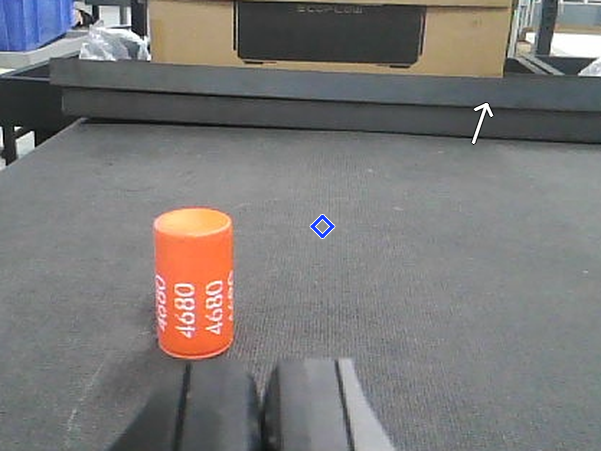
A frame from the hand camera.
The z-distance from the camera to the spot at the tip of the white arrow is 36 inches.
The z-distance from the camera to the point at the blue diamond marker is 25 inches.
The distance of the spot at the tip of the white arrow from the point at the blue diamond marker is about 16 inches.
